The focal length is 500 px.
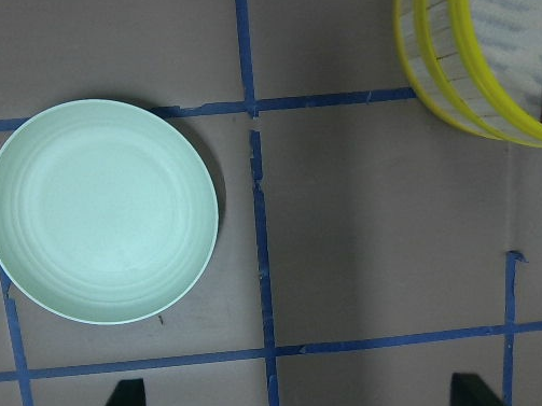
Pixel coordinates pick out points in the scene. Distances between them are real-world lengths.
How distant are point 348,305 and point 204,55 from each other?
0.270 metres

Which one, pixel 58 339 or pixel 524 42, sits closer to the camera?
pixel 524 42

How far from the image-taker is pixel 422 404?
514 mm

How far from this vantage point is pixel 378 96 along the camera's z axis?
17.86 inches

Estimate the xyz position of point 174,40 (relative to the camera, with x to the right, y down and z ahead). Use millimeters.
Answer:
(-84, -140, 431)

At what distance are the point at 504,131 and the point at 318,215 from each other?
0.171m

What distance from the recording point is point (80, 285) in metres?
0.452

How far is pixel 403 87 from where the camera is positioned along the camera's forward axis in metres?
0.454

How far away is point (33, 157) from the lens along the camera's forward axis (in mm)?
428

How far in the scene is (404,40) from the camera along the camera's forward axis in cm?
42.3

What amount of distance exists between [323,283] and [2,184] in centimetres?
30.3

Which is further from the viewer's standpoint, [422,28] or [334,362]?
[334,362]

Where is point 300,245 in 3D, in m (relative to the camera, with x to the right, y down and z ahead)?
(0.027, 0.040, 0.473)

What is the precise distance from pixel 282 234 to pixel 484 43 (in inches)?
8.96

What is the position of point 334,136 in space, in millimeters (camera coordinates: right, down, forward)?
(58, -61, 457)

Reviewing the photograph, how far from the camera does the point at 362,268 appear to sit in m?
0.482

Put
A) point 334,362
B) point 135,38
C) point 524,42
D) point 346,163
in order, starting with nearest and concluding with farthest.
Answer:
point 524,42, point 135,38, point 346,163, point 334,362

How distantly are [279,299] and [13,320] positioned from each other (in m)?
0.253

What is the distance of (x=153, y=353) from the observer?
1.580ft

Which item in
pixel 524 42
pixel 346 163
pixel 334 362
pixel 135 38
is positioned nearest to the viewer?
pixel 524 42

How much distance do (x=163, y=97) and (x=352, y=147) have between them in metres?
0.176

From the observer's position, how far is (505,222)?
485mm

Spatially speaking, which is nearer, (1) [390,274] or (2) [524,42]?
(2) [524,42]
